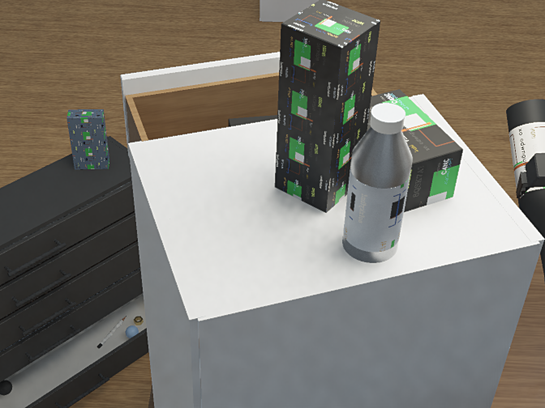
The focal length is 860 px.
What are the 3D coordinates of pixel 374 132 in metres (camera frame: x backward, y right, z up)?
(-0.768, 0.091, 0.064)

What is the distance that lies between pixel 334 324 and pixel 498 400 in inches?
29.38

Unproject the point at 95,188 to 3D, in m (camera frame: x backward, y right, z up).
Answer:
(-2.300, -0.474, 0.042)

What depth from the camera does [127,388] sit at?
2.498 metres

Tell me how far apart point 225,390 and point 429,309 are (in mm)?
224

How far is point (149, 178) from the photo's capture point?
3.065 feet

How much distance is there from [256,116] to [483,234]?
44.0cm

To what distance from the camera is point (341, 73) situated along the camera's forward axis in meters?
0.792

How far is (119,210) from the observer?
2355mm

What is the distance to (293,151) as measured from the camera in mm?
881

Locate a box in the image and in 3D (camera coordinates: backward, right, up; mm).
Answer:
(323, 99), at (-817, 48, 99)

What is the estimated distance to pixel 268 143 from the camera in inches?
38.98

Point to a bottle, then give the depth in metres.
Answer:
(378, 188), 0.782 metres

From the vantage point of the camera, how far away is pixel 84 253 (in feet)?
7.676

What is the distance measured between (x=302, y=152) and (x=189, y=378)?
25.4 cm

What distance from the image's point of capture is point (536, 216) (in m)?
1.331
